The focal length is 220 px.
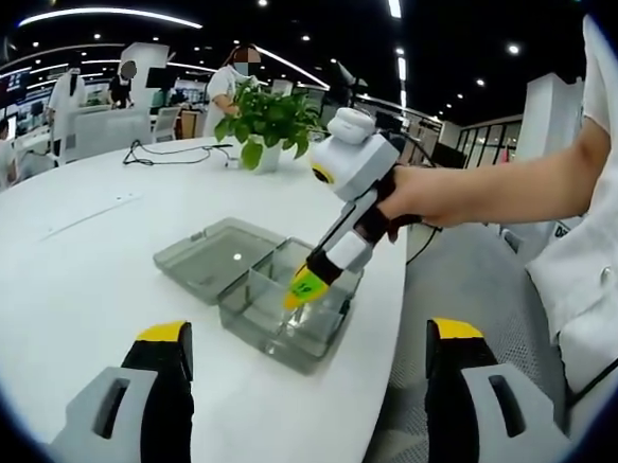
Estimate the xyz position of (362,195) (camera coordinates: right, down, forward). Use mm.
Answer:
(48, -32, 195)

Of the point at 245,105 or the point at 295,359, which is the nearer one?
the point at 295,359

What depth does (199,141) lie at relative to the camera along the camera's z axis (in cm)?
106.5

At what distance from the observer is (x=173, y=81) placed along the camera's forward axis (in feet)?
8.30

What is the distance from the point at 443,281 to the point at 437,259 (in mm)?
63

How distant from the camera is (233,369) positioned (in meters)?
0.18

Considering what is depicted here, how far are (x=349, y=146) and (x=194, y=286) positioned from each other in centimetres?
21.7

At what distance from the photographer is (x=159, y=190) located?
1.506 feet

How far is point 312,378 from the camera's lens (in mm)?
190

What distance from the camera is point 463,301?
22.7cm

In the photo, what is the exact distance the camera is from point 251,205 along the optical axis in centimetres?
50.0

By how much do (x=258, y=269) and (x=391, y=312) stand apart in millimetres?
199

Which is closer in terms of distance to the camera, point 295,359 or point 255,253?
point 295,359

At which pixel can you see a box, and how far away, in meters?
[265, 338], 0.183 meters

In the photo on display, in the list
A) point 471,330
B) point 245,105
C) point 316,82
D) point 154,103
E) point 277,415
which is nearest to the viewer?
point 471,330

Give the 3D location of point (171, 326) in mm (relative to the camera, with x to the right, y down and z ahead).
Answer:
(-65, 46, 84)

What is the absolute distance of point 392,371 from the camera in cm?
22.1

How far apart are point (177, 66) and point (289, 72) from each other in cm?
282.8
